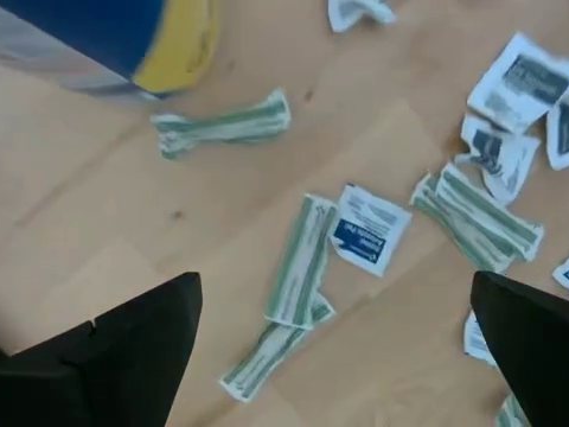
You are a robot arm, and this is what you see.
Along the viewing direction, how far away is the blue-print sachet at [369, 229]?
24.9 centimetres.

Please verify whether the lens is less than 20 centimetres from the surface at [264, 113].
No.

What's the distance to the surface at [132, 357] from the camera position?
7.3 centimetres.

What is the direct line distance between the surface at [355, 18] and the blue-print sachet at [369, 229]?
13.0 centimetres.

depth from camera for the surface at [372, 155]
24.5 centimetres.

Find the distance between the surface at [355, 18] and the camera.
23.0 centimetres.

